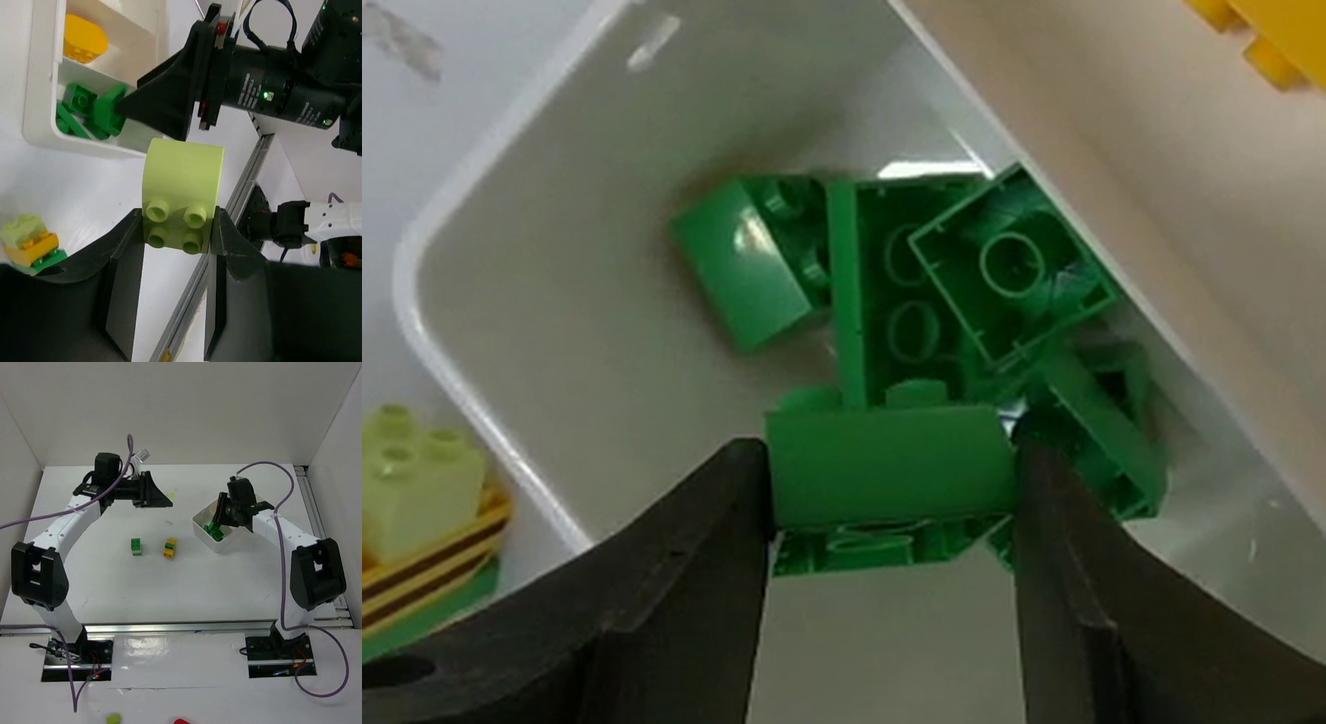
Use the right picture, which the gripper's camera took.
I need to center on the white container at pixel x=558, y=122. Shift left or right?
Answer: left
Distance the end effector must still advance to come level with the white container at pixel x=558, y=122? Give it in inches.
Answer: 2.2 inches
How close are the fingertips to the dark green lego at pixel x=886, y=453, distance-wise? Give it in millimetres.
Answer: 7 millimetres
